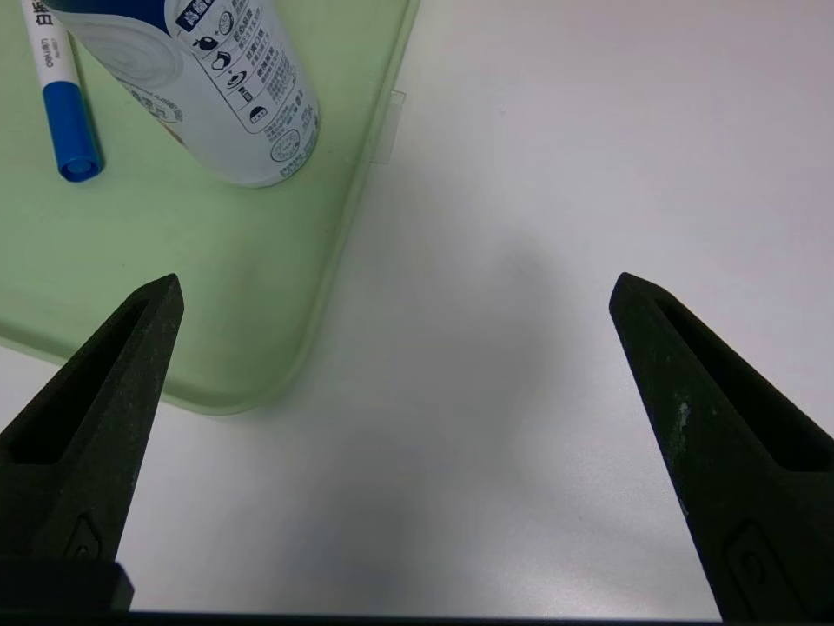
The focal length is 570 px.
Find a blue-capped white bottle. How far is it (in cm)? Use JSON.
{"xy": [200, 57], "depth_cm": 14.0}
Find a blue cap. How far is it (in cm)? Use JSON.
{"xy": [69, 123], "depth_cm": 22.5}
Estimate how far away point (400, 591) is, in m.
0.19
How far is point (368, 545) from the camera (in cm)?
19.3
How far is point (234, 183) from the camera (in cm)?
21.5
